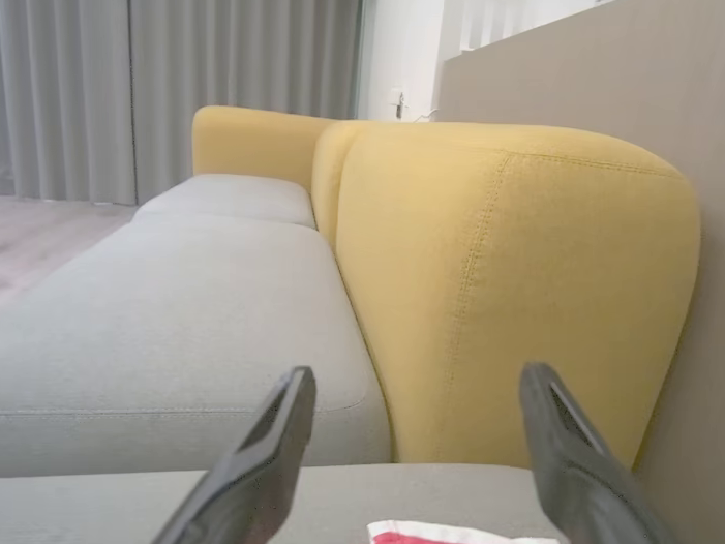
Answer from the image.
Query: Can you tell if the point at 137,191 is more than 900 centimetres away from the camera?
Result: no
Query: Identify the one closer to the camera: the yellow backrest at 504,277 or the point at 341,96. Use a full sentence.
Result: From the camera's viewpoint, the closer of the yellow backrest at 504,277 and the point at 341,96 is the yellow backrest at 504,277.
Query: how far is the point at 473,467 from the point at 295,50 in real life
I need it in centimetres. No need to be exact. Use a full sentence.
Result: The Euclidean distance from the point at 295,50 to the point at 473,467 measures 353 centimetres.
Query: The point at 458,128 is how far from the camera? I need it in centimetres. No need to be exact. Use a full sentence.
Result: The camera sees the point at 458,128 at a depth of 76 centimetres.
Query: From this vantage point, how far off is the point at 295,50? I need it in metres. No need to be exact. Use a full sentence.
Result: The point at 295,50 lies at roughly 3.56 metres from the camera.
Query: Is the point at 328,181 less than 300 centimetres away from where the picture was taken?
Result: yes
